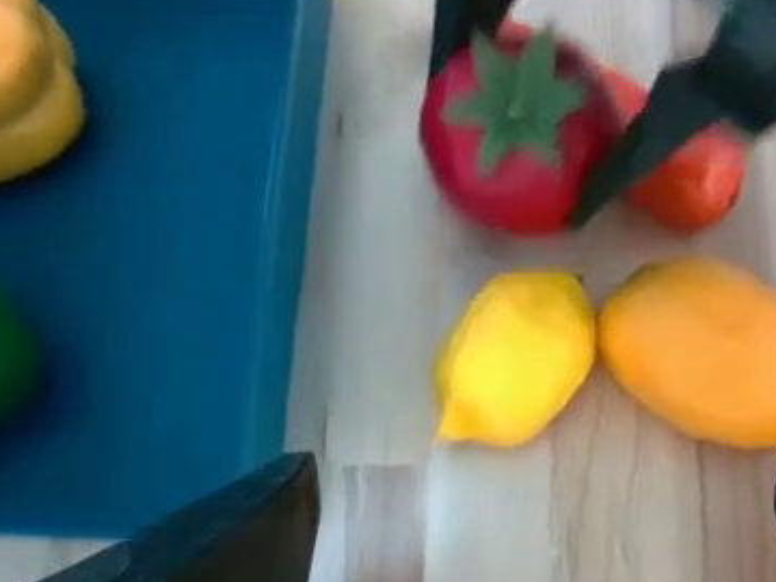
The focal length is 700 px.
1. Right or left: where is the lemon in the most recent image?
Right
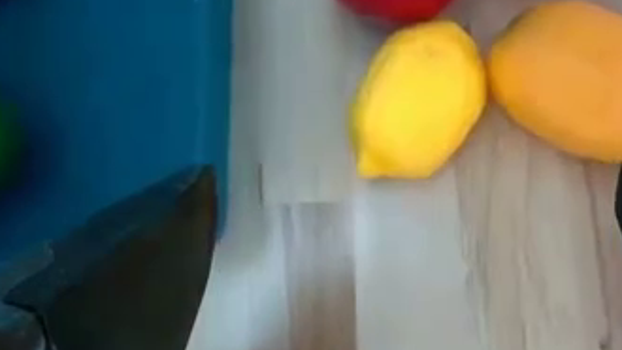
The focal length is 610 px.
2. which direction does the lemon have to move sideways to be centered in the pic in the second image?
Left
